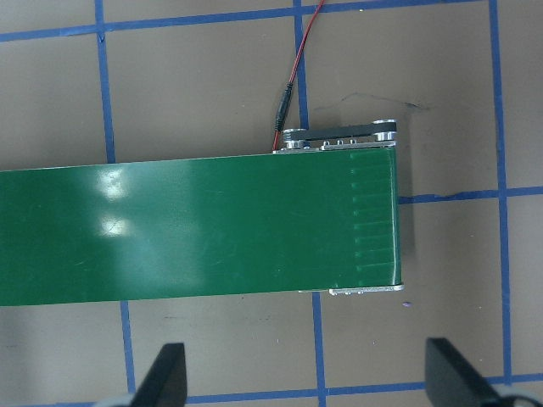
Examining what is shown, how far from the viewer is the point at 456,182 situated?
0.486m

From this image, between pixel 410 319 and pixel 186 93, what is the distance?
0.398 m

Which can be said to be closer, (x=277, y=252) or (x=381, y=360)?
(x=277, y=252)

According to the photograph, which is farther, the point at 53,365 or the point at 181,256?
the point at 53,365

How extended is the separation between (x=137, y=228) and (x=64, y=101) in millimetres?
197

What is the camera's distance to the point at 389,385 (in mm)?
503

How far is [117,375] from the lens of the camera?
0.506 m

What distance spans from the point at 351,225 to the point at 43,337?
41.7 centimetres

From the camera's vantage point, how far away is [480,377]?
11.7cm

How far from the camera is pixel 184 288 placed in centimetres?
43.0

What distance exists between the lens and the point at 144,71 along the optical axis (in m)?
0.481

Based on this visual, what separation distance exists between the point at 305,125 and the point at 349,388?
0.340 metres

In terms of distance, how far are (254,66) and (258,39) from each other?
0.033 meters

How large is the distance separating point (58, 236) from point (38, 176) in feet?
0.226

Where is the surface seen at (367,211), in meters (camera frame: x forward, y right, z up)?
(0.422, 0.100, -0.009)

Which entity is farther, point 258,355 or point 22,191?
point 258,355

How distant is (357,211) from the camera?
1.386 ft

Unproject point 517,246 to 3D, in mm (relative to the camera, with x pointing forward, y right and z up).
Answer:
(490, 304, -54)

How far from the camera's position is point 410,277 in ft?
1.621

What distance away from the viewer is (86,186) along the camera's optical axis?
427 millimetres

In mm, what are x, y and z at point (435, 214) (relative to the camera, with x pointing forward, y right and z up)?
(488, 200, -14)
